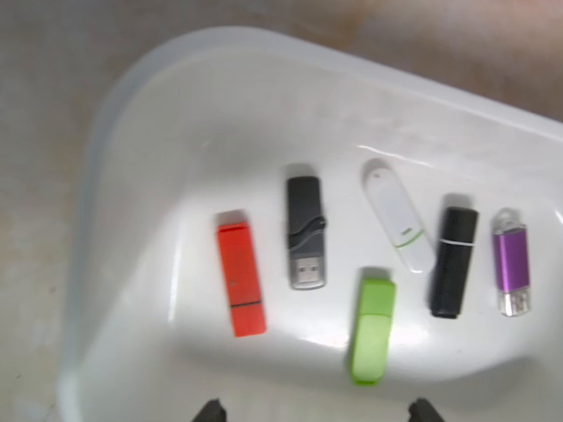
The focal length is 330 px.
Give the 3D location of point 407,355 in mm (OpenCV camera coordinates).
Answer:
(74, 79, 184)

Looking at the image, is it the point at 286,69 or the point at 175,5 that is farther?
the point at 175,5

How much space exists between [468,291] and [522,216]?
5.0cm

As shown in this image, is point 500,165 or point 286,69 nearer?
point 286,69

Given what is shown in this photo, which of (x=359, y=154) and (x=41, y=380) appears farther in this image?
(x=41, y=380)

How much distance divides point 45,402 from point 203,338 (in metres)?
0.093

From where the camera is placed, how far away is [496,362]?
0.599 feet

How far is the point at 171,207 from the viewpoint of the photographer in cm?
17.9

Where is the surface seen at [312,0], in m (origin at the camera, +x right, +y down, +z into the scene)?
(0.016, -0.096, 0.166)

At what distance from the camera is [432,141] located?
158 millimetres

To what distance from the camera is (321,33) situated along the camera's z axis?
0.168m

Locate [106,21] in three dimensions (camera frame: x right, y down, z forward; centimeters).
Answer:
(-7.9, -8.2, 17.3)

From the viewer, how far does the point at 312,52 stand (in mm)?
105

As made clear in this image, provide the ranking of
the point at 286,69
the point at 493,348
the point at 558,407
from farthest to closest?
the point at 493,348 > the point at 558,407 > the point at 286,69

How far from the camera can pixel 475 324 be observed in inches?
7.09

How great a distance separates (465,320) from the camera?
18.0 cm

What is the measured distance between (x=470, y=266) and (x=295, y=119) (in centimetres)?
12.3

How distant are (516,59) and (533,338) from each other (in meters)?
0.150

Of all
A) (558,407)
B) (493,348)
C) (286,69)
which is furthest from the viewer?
(493,348)

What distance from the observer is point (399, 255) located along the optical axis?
0.575ft

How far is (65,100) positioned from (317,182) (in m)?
0.126

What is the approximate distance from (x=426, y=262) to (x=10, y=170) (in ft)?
0.702

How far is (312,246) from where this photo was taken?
0.568 feet
